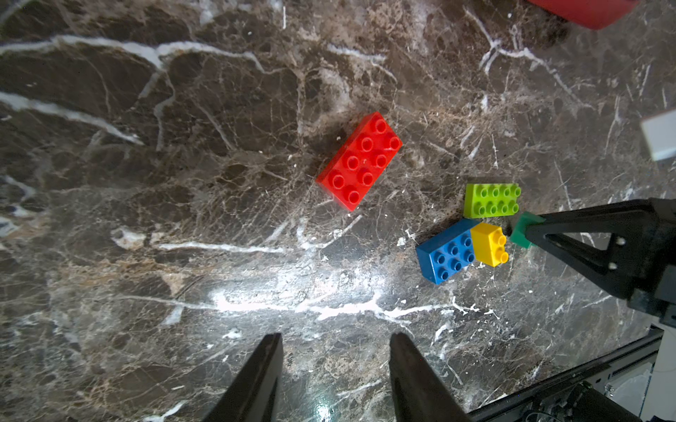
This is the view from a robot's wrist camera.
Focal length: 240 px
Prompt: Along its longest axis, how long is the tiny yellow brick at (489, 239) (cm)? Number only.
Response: 3.7

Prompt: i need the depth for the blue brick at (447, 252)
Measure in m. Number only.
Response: 0.214

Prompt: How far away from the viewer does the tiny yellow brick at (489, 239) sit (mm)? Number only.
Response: 205

